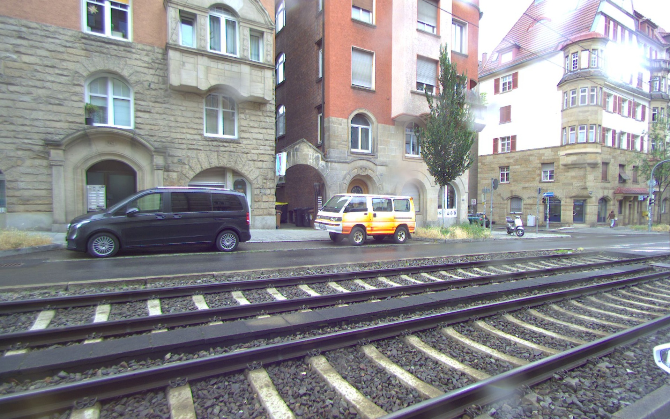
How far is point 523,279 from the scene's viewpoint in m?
7.06

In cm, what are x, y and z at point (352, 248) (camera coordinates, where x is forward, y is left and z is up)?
(1299, -57, -132)

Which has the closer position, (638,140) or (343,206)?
(343,206)

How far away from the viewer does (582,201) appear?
32.8m

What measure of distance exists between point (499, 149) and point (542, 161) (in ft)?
16.2

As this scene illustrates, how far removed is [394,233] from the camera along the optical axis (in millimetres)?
14265

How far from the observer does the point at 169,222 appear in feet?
32.1

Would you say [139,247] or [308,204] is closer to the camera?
[139,247]

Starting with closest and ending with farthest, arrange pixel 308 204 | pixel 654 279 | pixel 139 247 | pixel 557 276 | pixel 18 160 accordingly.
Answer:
1. pixel 557 276
2. pixel 654 279
3. pixel 139 247
4. pixel 18 160
5. pixel 308 204

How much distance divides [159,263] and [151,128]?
6.49 metres

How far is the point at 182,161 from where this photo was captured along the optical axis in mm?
14239

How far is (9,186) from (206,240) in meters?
7.39

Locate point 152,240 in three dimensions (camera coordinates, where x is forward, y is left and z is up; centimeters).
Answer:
(961, 517, -76)

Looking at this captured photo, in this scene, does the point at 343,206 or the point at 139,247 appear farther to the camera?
the point at 343,206

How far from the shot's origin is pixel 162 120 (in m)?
13.9

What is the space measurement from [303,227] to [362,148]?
569cm

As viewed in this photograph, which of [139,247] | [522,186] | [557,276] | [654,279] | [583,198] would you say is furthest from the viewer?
[522,186]

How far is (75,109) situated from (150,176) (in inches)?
127

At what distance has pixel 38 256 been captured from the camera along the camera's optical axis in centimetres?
868

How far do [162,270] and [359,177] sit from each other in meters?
12.2

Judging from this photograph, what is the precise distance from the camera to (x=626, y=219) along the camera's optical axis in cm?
3730

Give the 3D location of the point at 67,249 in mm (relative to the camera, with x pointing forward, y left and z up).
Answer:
(9614, 7567, -1014)

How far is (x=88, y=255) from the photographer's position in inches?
356
